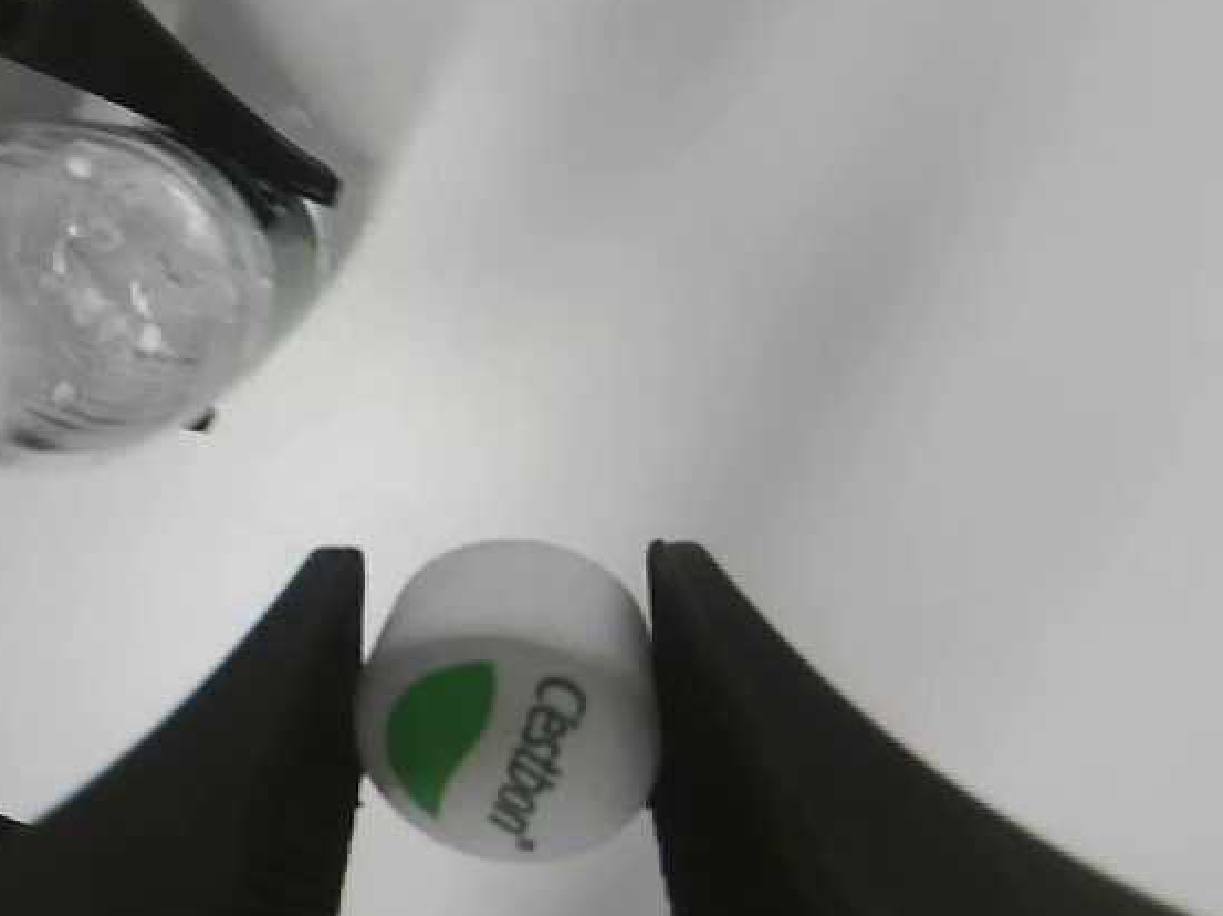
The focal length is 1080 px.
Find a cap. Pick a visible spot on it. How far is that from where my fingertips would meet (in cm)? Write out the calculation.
Where the fingertips would meet: at (510, 633), depth ≈ 12.1 cm
Cap: at (509, 729), depth ≈ 10.4 cm
Forward = object depth - fingertip depth = 10.4 - 12.1 = -1.7 cm
Right of the fingertips ≈ 0.0 cm
Down from the fingertips ≈ 0.5 cm
Straight-line distance = √(forward² + right² + down²) = √((-1.7)² + 0.0² + 0.5²) = 1.8 cm
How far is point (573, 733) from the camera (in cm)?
10.3
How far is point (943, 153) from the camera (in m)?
0.274
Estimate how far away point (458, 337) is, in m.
0.285
